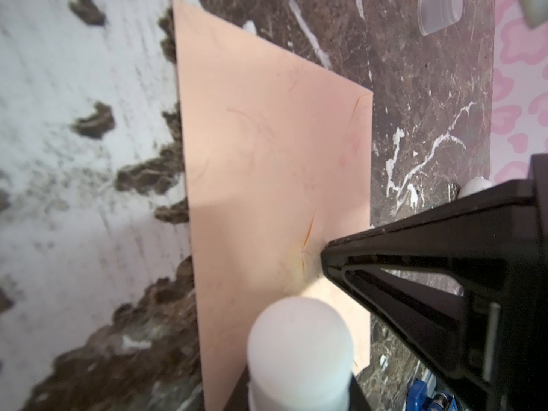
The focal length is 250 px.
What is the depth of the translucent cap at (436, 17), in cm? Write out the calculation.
Physical size ≈ 3.0 cm
Edge pixels: (418, 17), (460, 17)
Size in the image = 460 − 418 = 42 px
Distance = focal length × physical size / size in the image = 250 × 3.0 / 42 = 17.9 cm
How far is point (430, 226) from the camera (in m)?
0.084
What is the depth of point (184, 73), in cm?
7.4
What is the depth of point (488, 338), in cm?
7.5
